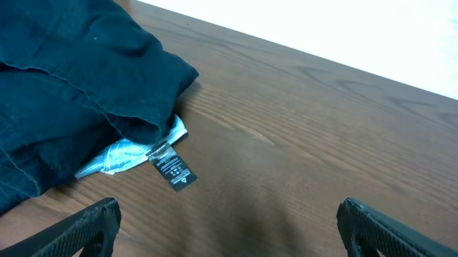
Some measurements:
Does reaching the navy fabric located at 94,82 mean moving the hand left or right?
Left
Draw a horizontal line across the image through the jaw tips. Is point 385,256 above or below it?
Below
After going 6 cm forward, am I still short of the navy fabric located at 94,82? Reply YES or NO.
YES
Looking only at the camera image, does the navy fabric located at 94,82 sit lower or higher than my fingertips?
Higher
